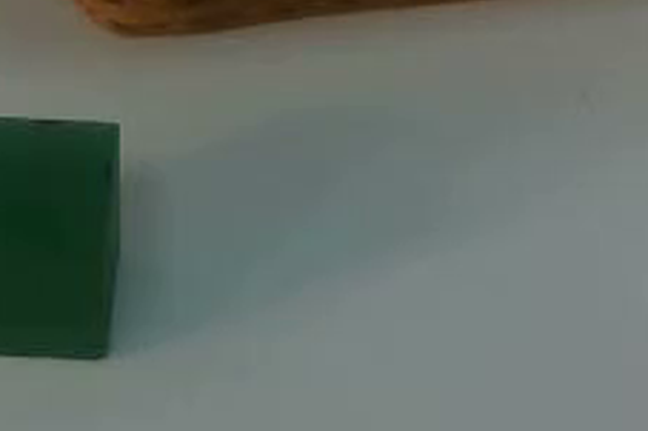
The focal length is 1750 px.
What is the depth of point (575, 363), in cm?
49.3
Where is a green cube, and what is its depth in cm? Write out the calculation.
Location: (21, 235)
Endpoints: (17, 355), (25, 122)
Apparent size = sqrt((25 - 17)^2 + (355 - 122)^2) = 233 px
True size ≈ 6.6 cm
Depth = focal length * true size / apparent size = 1750 * 6.6 / 233 = 49.6 cm
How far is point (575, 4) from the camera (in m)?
0.591
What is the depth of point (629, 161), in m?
0.543
